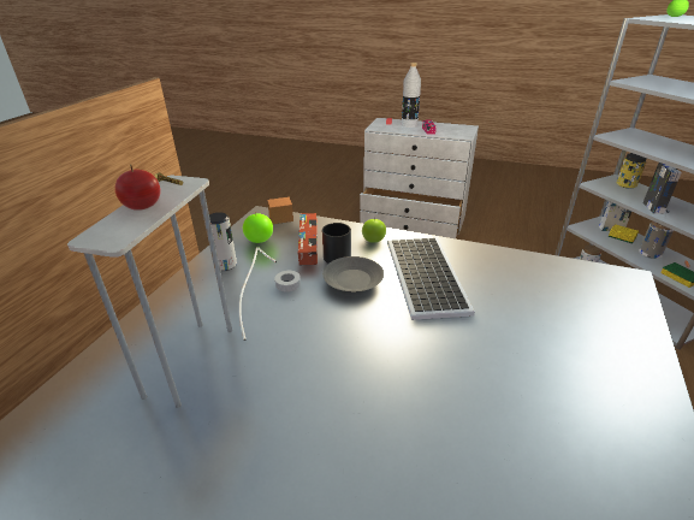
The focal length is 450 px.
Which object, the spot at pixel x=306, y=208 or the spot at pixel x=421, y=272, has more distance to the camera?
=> spot at pixel x=306, y=208
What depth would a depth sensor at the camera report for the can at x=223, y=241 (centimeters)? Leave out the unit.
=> 103.1
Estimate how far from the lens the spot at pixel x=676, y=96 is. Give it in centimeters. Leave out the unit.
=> 158.3
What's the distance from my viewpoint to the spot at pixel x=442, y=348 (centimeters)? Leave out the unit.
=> 85.4
